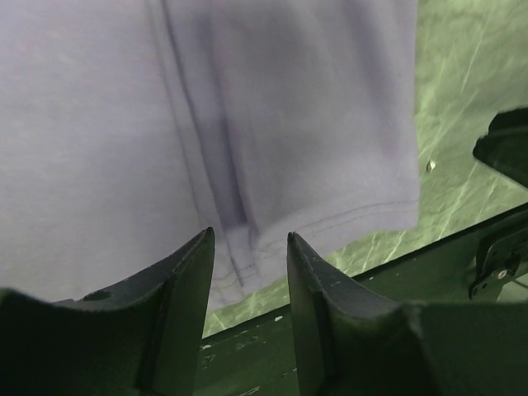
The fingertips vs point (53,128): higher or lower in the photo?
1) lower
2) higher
1
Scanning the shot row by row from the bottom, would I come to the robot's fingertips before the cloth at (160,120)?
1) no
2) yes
2
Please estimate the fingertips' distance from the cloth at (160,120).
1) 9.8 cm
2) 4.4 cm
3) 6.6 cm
3
